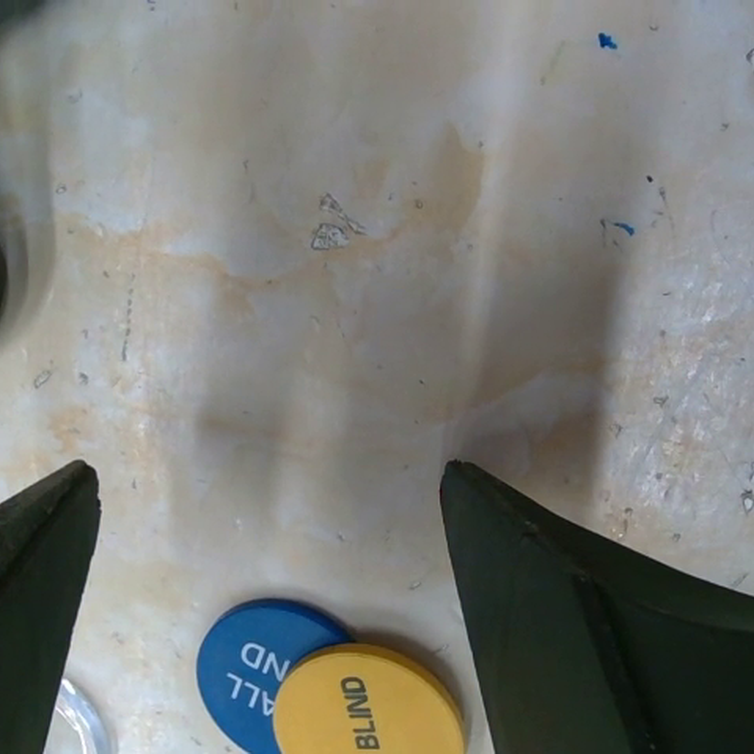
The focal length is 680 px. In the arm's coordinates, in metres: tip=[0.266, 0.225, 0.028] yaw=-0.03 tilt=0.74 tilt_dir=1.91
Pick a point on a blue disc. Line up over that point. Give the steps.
Blue disc: at (270, 632)
Where the gripper would land: (295, 456)
Gap right in the image ≈ -0.006 m
Gap up in the image ≈ -0.047 m
Image right, in the arm's axes = (cos(yaw), sin(yaw)) = (cos(-0.03), sin(-0.03)) = (1.000, -0.030)
Image up, in the arm's axes = (-sin(yaw), cos(yaw)) = (0.030, 1.000)
Move = gap right · image right + gap up · image up = -0.006 · (1.000, -0.030) + (-0.047) · (0.030, 1.000) = (-0.007, -0.047) m
Goal = tip + move = (0.266, 0.225) + (-0.007, -0.047) = (0.259, 0.178) m
Length of the move = √((-0.007)² + (-0.047)²) = 0.048 m
Lined up before the move (within 0.02 m)? 0.048 ≥ 0.02, so no
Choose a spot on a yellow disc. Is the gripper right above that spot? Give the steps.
Yellow disc: at (363, 702)
Where the gripper would land: (295, 456)
Gap right in the image ≈ 0.020 m
Gap up in the image ≈ -0.060 m
Image right, in the arm's axes = (cos(yaw), sin(yaw)) = (cos(-0.03), sin(-0.03)) = (1.000, -0.030)
Image up, in the arm's axes = (-sin(yaw), cos(yaw)) = (0.030, 1.000)
Move = gap right · image right + gap up · image up = 0.020 · (1.000, -0.030) + (-0.060) · (0.030, 1.000) = (0.018, -0.061) m
Goal = tip + move = (0.266, 0.225) + (0.018, -0.061) = (0.284, 0.164) m
Length of the move = √(0.018² + (-0.061)²) = 0.064 m
Lined up (within 0.02 m)? 0.064 ≥ 0.02, so no
